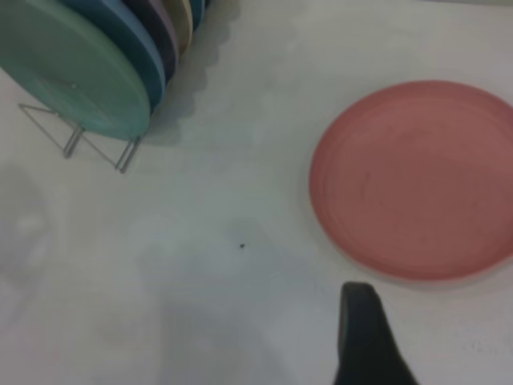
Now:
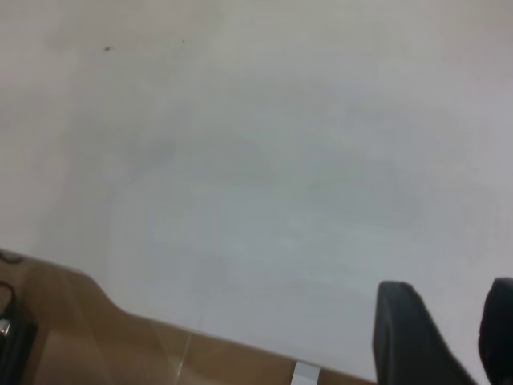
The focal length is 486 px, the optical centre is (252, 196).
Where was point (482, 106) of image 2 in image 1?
out of view
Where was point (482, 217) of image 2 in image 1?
out of view
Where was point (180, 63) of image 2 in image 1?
[309, 260]
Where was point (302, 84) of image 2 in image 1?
[476, 292]
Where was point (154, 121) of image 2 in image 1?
[276, 342]
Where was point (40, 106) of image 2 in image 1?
[155, 316]
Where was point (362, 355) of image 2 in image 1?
out of view
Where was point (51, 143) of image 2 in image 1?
[162, 366]
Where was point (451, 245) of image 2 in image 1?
out of view
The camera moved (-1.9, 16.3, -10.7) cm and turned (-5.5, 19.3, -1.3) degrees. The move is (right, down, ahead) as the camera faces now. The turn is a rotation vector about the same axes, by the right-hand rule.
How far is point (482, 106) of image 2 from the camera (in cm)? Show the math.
In image 1: out of view, so can't triangulate
Depth ≈ 53.9 cm
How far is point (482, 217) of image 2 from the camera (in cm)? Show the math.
In image 1: out of view, so can't triangulate
Depth ≈ 49.2 cm
